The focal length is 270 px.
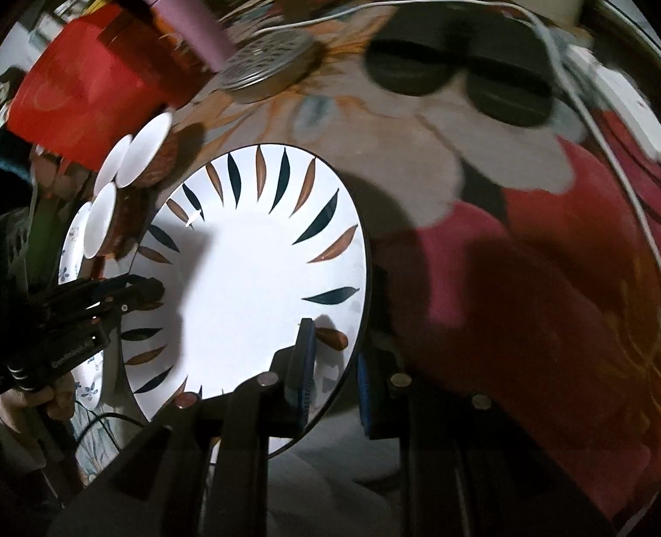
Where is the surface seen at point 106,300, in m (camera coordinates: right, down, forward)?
(-0.157, 0.023, 0.135)

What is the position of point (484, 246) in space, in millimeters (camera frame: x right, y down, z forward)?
(103, -15, 155)

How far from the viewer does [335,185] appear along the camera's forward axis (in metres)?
0.127

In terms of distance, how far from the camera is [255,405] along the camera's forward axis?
0.217 ft

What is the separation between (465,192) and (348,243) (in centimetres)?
10.8

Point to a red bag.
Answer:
[89, 90]

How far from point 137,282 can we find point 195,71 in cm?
45.6

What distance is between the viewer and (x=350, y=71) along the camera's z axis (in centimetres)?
23.4

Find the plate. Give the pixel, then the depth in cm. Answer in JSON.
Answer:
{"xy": [252, 288], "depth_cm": 16.0}

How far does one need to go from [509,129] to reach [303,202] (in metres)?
0.187

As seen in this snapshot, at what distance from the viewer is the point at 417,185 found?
0.590 feet

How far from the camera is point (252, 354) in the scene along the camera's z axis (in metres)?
0.147

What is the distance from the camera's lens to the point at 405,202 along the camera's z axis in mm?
180

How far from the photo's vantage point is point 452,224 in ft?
0.543

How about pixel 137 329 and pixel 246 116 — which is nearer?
pixel 137 329

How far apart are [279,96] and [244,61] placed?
0.285 ft

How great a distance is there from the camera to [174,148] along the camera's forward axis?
26.2 cm

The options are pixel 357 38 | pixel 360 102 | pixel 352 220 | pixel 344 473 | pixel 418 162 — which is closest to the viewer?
pixel 352 220
